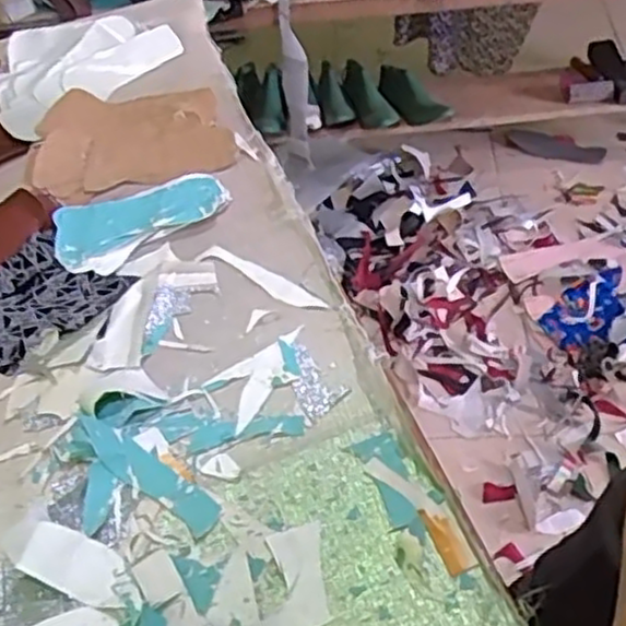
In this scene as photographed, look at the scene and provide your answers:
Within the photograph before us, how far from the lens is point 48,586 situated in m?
0.56

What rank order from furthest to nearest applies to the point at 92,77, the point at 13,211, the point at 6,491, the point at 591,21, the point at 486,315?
the point at 591,21
the point at 486,315
the point at 92,77
the point at 13,211
the point at 6,491

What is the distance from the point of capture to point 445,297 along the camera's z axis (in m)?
1.71

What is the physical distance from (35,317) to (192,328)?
5.73 inches

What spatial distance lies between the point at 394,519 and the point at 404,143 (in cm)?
153.6

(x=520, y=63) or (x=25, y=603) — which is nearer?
(x=25, y=603)

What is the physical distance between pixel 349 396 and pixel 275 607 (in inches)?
7.26

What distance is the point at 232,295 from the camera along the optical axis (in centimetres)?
75.1

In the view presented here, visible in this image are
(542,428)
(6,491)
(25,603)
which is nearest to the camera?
(25,603)

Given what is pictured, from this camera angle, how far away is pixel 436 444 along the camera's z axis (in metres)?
1.48

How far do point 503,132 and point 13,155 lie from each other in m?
1.48

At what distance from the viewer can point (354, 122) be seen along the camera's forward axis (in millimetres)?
1710

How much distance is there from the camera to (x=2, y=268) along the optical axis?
29.50 inches

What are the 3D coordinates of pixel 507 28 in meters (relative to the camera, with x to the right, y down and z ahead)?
(0.472, -0.689, 1.926)

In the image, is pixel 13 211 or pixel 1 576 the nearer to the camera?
pixel 1 576

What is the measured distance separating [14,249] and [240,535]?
1.238ft

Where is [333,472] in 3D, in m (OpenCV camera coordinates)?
(0.016, 0.123, 0.625)

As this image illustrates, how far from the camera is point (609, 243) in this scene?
1786 millimetres

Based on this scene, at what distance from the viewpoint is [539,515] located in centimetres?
139.3

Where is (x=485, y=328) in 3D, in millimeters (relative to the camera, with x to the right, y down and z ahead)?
(355, 31, 1651)

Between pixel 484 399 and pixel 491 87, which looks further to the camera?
pixel 491 87

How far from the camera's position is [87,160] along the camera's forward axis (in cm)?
85.7

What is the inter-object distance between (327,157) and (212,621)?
1545mm
